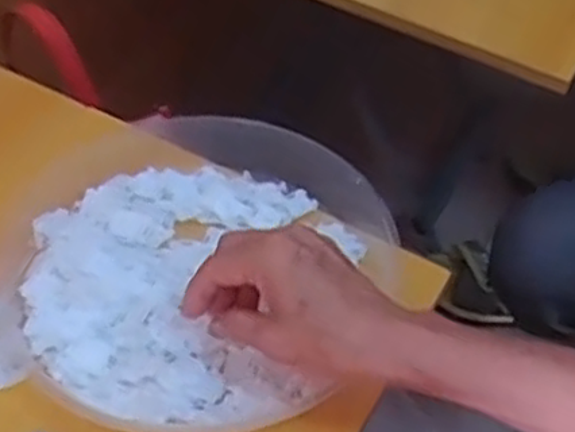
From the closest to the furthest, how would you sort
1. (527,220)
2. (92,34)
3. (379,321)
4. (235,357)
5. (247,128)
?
(379,321), (235,357), (247,128), (527,220), (92,34)

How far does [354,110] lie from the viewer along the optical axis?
1147 millimetres

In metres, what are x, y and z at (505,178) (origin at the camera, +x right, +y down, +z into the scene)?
(0.329, -0.056, 1.263)

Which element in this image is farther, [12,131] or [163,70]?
[163,70]

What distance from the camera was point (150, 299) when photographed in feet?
1.685

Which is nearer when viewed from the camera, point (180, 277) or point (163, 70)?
point (180, 277)

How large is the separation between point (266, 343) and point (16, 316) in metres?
0.165

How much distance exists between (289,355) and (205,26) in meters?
0.739

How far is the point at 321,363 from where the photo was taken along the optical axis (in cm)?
40.7

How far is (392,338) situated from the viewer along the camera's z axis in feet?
1.324

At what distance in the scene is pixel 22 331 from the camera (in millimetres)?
489

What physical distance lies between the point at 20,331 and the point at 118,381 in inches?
2.55

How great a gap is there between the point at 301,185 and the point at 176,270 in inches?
4.49

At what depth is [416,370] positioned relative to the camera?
0.400 metres

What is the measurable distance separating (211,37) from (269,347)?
733 millimetres

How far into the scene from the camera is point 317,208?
571 mm

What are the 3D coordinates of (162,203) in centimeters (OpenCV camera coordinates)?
(-8.3, -0.9, 57.2)

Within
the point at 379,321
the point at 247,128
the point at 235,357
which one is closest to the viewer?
the point at 379,321

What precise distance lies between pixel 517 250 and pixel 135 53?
2.062ft

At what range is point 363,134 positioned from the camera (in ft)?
3.836

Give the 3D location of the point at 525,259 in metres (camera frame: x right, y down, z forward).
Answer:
(0.201, 0.037, 0.706)

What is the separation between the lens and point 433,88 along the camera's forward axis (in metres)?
1.213

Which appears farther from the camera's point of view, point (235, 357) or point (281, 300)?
point (235, 357)
